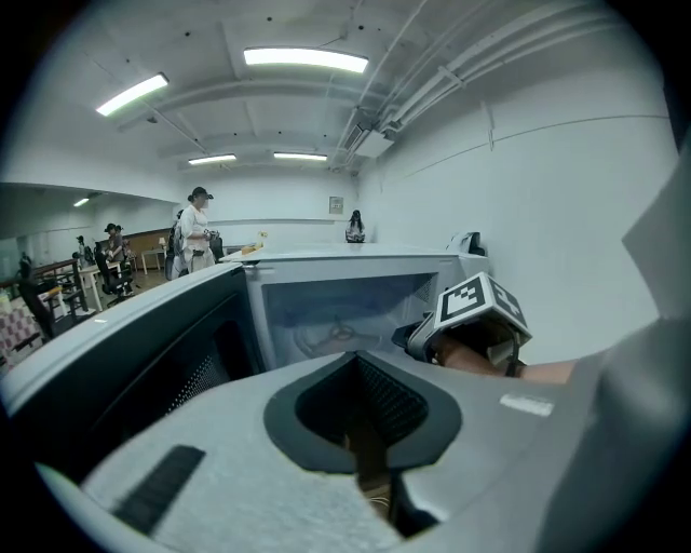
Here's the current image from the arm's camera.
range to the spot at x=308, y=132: 308.9cm
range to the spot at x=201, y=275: 10.3cm
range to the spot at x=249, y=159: 359.3cm
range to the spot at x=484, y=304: 12.3cm
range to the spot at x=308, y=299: 48.4cm
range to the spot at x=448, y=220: 192.8cm
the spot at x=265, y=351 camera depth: 19.8cm
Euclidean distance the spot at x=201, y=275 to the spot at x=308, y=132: 457.0cm
